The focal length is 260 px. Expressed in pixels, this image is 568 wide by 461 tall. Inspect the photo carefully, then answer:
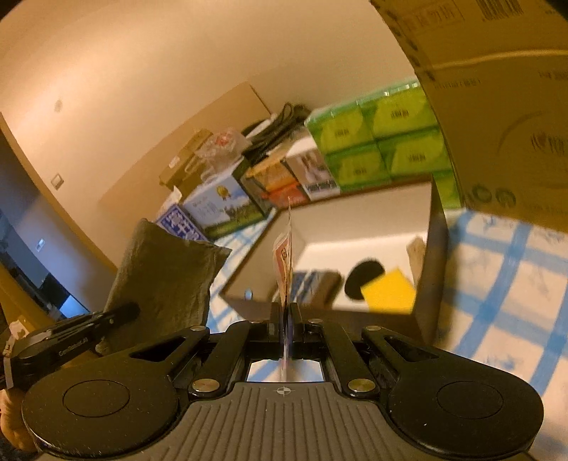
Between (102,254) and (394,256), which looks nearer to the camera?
(394,256)

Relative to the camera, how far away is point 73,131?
1.25m

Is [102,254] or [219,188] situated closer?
[219,188]

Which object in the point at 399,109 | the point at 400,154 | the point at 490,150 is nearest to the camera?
the point at 490,150

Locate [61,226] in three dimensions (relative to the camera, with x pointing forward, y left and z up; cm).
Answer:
(216.4, 242.9, 19.5)

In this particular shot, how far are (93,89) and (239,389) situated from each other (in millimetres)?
2060

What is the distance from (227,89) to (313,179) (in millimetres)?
1434

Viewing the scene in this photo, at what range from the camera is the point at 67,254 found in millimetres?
2243

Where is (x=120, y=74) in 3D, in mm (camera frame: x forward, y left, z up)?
(1290, 1119, 1170)

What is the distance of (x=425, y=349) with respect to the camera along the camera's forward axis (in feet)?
0.23

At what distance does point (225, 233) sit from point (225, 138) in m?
0.62

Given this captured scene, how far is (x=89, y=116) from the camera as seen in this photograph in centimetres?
127.9

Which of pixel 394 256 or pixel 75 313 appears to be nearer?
pixel 394 256

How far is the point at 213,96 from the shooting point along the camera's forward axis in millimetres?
1607

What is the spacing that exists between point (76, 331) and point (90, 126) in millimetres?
1811

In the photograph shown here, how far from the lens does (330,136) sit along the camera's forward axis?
50.2 cm

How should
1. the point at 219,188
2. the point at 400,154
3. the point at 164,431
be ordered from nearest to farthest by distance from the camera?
the point at 164,431 → the point at 400,154 → the point at 219,188

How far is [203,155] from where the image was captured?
128.4 cm

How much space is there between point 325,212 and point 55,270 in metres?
3.19

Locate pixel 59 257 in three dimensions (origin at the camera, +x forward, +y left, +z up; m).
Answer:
(2.205, 2.515, -0.148)

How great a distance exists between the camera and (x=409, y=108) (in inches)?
14.39

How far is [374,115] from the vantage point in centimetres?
41.4

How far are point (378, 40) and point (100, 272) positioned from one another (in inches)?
122.96
